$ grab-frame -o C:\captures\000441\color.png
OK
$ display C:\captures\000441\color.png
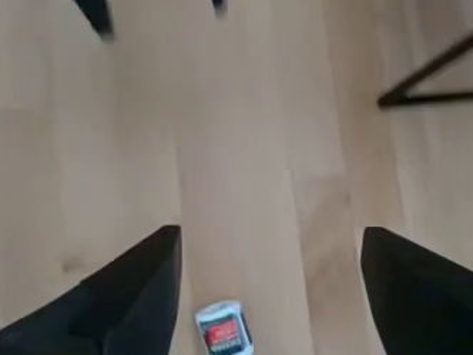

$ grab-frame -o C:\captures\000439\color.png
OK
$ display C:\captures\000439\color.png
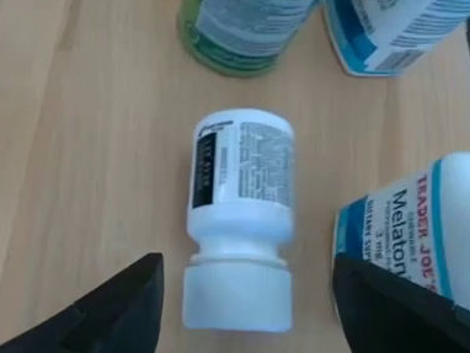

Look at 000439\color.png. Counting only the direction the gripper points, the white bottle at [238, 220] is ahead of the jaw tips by 0.9cm.
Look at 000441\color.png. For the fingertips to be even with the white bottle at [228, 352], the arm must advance 15.2cm.
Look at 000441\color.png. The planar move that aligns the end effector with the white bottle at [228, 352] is 0.6cm to the left and 16.5cm down.
